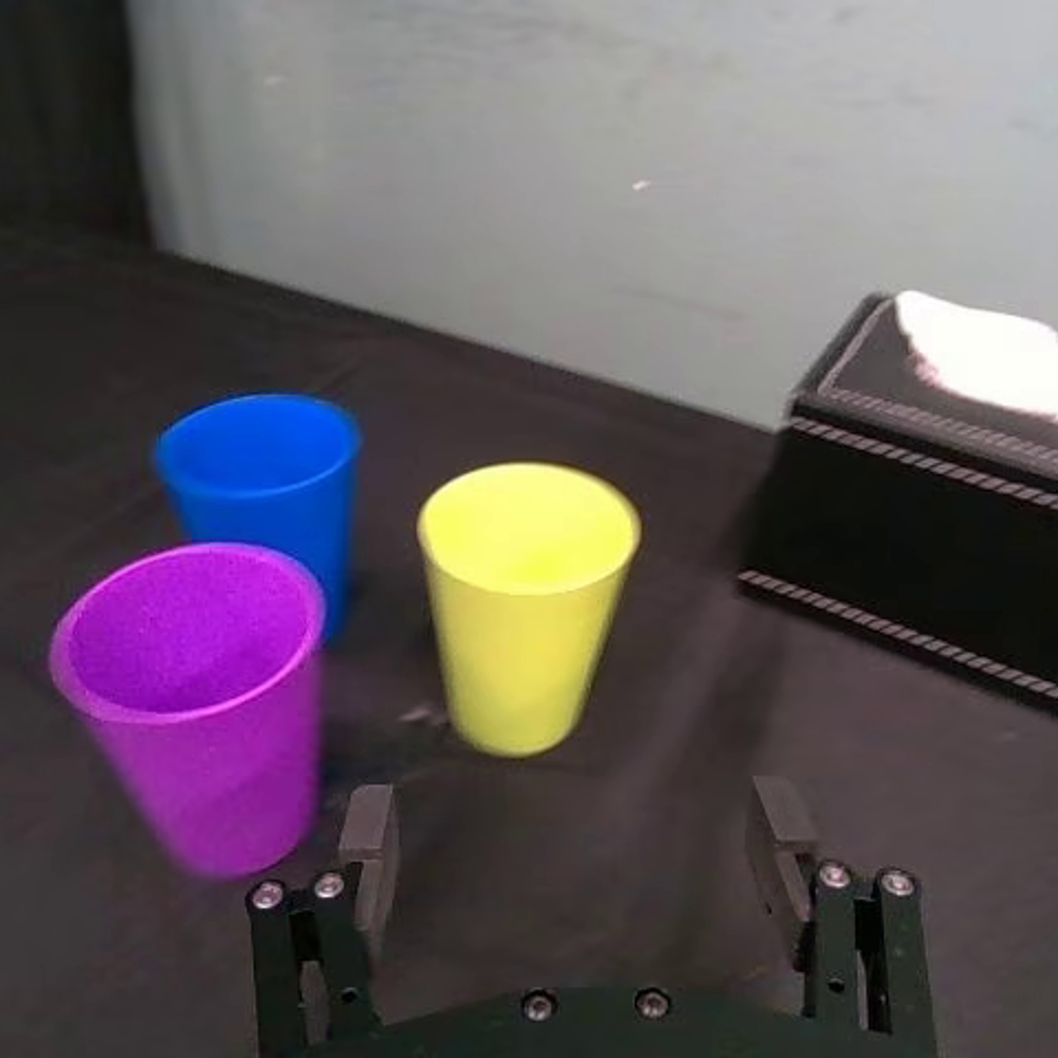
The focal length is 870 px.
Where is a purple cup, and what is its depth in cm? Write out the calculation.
Location: (184, 660)
Edges: (137, 562), (312, 821)
Apparent size = sqrt((312 - 137)**2 + (821 - 562)**2) = 313 px
True size ~ 9.2 cm
Depth = focal length * true size / apparent size = 870 * 9.2 / 313 = 25.6 cm
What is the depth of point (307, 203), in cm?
90.7
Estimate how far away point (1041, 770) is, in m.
0.303
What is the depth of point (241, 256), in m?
0.995
